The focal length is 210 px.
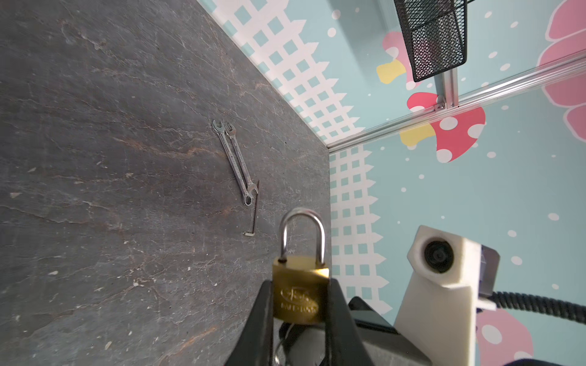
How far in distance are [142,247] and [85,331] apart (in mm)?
84

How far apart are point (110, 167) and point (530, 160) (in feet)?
2.805

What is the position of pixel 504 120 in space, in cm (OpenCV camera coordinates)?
(58.7, -14.8, 57.5)

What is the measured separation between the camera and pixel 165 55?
0.340 m

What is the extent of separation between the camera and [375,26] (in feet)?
1.623

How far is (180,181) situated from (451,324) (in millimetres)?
342

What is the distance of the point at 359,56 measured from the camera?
0.557 m

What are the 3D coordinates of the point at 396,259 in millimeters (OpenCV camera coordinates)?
(293, 226, 601)

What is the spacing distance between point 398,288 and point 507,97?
0.604m

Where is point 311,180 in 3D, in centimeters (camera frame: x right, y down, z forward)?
(4.8, 1.2, 66.2)

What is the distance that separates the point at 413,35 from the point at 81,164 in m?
0.542

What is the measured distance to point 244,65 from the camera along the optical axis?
50.7cm

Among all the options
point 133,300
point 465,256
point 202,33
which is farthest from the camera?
point 202,33

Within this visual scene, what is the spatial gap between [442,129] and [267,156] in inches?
22.71

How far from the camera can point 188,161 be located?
0.333 m

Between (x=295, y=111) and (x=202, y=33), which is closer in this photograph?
(x=202, y=33)

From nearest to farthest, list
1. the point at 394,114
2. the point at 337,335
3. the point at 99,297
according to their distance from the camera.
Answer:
1. the point at 337,335
2. the point at 99,297
3. the point at 394,114

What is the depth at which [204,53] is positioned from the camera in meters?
0.410

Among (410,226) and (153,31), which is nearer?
(153,31)

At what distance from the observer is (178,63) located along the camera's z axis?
35.5cm

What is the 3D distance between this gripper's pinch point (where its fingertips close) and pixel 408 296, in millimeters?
100

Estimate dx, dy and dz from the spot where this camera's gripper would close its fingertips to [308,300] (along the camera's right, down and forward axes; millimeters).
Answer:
(6, -3, -9)

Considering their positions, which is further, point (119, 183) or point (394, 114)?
point (394, 114)

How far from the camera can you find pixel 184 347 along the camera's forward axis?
0.893ft

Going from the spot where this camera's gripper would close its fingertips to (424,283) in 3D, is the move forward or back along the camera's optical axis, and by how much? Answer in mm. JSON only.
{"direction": "forward", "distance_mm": 47}

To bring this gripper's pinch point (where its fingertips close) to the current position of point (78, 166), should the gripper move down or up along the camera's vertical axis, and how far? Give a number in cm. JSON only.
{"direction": "up", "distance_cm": 6.1}

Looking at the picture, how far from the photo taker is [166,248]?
28.0 centimetres
